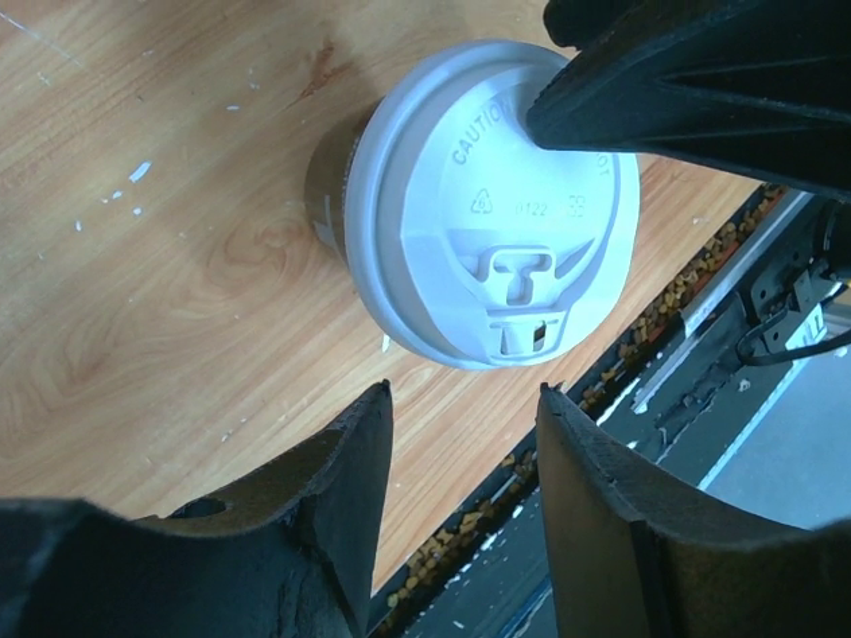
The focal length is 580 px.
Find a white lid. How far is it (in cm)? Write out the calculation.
Location: (493, 221)
Edge pixels: (492, 42), (492, 366)
Span in the image = 366 − 42 = 324 px
True span ≈ 8.1 cm
Depth = focal length × true span ÷ span in the image = 580 × 8.1 ÷ 324 = 14.5 cm
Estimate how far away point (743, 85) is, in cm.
10.7
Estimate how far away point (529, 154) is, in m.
0.14
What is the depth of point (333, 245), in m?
0.24
